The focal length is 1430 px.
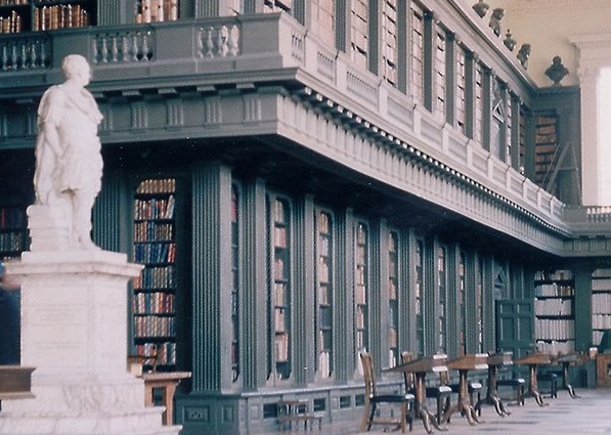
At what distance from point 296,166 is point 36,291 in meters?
4.96

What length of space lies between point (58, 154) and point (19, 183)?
4.41m

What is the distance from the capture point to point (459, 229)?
21.1 m

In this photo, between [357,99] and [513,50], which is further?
[513,50]

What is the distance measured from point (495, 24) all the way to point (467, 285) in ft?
17.1

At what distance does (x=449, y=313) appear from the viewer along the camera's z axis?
21.1 m

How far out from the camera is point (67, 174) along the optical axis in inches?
361

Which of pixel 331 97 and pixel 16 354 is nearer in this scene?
pixel 16 354

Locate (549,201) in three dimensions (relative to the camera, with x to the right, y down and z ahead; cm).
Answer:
(426, -29, 2499)

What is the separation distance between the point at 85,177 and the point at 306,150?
3.86 metres

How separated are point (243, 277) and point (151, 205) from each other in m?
1.08

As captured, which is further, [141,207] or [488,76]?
[488,76]

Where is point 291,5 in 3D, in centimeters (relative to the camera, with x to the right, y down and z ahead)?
(-14, -213, 1433)

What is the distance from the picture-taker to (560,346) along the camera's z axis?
1077 inches

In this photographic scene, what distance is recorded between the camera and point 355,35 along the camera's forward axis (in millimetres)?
16301

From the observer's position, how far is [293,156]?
42.7ft

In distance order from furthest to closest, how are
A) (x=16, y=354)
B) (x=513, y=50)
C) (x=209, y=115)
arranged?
(x=513, y=50)
(x=209, y=115)
(x=16, y=354)

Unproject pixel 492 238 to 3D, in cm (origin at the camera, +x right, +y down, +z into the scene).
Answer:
(296, 34, 2262)

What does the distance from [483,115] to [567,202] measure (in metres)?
5.61

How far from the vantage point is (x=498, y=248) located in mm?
24328

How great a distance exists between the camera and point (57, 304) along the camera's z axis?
359 inches

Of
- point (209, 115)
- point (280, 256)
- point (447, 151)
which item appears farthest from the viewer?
point (447, 151)

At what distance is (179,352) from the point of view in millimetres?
12792
